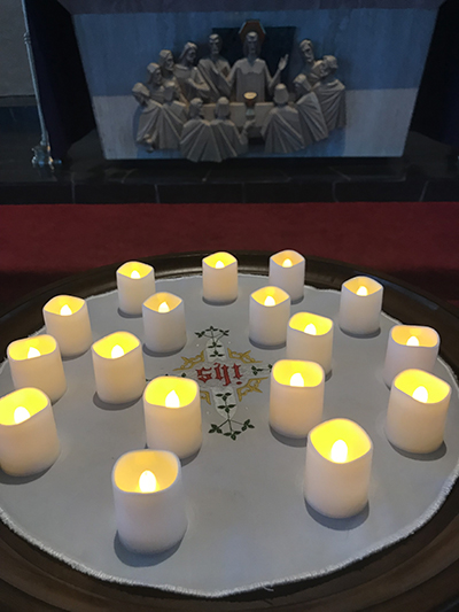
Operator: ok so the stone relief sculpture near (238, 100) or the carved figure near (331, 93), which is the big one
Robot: the stone relief sculpture
